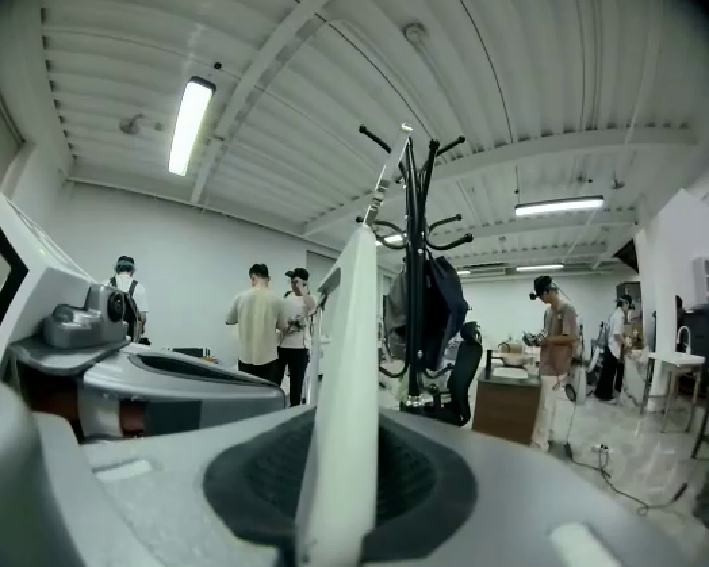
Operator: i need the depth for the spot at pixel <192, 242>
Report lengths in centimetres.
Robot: around 259.9 centimetres
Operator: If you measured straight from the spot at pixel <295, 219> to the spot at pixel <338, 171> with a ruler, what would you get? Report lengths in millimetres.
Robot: around 1581 millimetres
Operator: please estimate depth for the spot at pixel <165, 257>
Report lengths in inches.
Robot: around 89.9 inches
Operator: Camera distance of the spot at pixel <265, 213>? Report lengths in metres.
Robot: around 3.315 metres
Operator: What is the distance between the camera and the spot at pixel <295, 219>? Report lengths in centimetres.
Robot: around 369.0 centimetres
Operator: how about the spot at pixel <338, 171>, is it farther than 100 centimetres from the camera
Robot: yep
